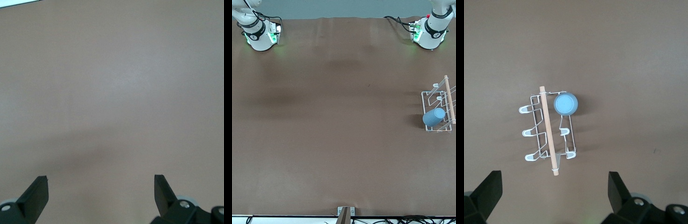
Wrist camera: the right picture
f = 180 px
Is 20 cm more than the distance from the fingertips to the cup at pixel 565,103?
nope
